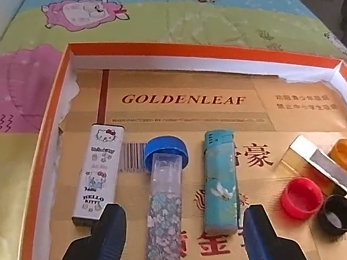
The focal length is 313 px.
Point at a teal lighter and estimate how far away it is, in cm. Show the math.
Position in the image: (220, 183)
Edges: (204, 182), (236, 182)
Size in pixels = 236 − 204 = 32 px
Physical size ≈ 2.2 cm
Depth = focal length × physical size / size in pixels = 313 × 2.2 / 32 = 21.5 cm
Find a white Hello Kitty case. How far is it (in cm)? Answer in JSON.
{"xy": [99, 174], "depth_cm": 20.1}
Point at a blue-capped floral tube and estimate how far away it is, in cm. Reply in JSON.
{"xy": [164, 215], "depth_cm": 17.8}
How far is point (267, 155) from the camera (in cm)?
24.8
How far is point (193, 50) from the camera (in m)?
0.30
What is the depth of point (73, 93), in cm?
27.1
